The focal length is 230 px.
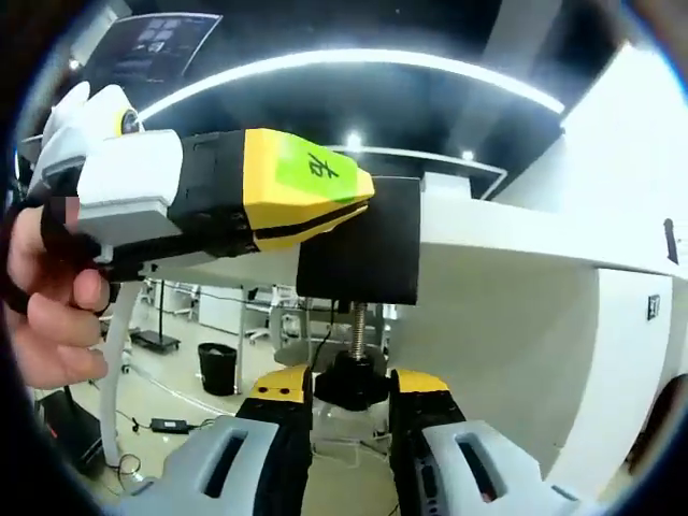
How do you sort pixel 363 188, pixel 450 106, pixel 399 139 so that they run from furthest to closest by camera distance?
1. pixel 399 139
2. pixel 450 106
3. pixel 363 188

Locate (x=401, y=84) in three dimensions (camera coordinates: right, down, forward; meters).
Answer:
(0.521, -1.931, 1.930)

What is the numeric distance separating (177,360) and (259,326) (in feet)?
4.966

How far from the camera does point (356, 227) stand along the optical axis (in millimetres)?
88

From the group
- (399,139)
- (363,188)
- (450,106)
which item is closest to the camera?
(363,188)

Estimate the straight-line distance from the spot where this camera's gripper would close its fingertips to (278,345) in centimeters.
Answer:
99.2

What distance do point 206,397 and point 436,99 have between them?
3.406m

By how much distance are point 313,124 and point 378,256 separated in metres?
3.224

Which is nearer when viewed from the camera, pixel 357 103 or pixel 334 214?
pixel 334 214

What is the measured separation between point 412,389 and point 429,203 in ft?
0.256

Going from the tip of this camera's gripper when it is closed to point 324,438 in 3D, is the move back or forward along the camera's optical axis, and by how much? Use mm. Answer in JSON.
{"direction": "forward", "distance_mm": 659}

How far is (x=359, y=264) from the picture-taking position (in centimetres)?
8.7

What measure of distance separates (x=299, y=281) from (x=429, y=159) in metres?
3.508

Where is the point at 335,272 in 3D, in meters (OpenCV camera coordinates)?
(-0.007, 0.005, 0.087)

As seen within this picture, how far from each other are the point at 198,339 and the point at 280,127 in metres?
2.897

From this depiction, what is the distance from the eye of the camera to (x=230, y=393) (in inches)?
41.01

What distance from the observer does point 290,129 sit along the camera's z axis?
2759 mm

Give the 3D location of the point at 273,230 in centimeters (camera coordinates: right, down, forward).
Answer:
(-2.6, -0.9, 7.1)

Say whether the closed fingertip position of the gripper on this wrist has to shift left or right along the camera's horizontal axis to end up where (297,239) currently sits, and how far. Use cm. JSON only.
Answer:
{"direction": "left", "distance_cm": 3.2}

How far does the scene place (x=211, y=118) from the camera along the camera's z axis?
2.325 metres

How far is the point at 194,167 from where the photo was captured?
4.3cm

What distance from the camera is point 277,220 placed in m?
0.061

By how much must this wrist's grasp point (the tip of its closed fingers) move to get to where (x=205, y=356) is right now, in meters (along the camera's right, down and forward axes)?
(-0.849, 0.495, 0.867)

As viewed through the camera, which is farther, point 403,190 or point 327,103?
point 327,103

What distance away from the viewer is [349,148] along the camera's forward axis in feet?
9.626

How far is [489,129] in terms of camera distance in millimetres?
2269

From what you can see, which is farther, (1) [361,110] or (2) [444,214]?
(1) [361,110]
